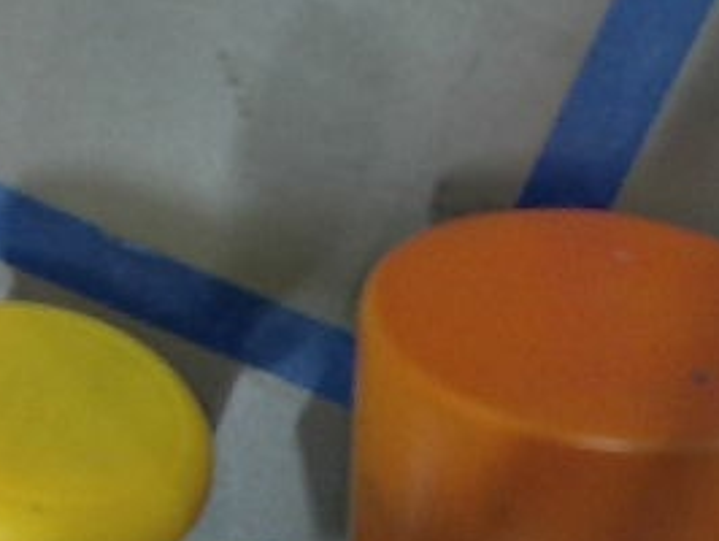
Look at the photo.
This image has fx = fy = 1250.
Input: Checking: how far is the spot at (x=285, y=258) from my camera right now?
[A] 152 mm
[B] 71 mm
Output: [A]
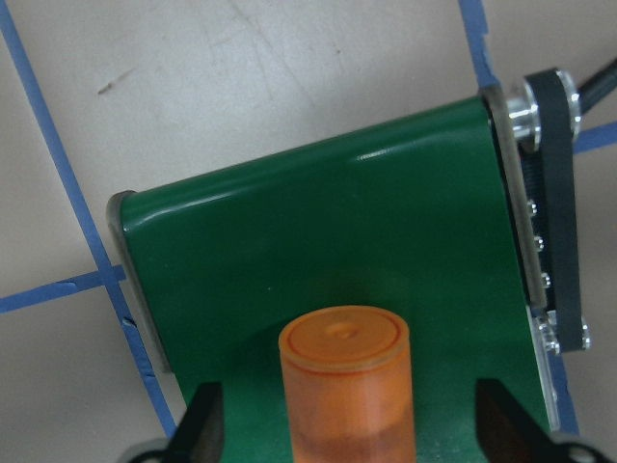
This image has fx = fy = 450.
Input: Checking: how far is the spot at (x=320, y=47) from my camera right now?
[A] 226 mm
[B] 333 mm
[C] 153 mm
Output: [A]
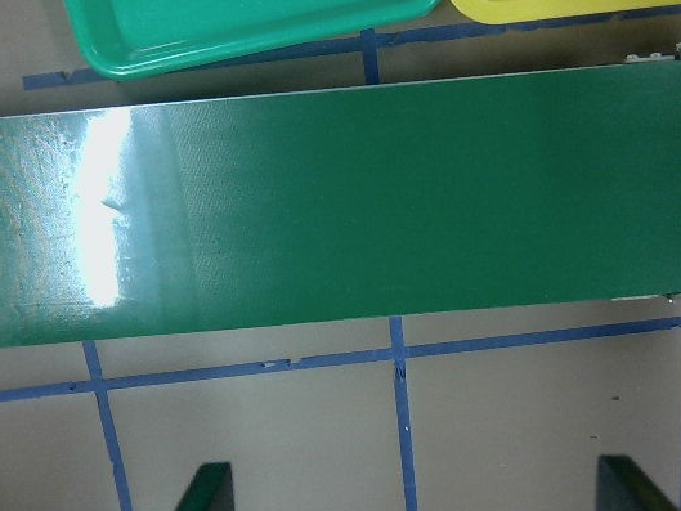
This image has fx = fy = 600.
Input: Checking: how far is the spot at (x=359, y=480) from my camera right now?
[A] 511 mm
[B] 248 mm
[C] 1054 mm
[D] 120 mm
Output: [A]
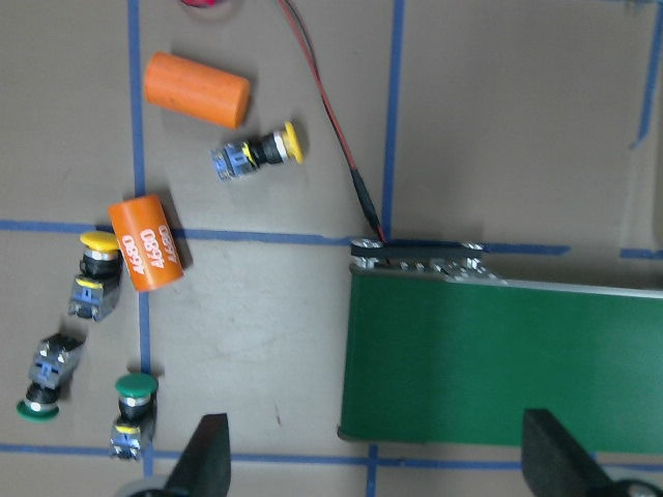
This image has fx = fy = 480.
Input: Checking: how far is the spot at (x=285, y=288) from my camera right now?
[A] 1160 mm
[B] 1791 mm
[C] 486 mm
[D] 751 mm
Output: [C]
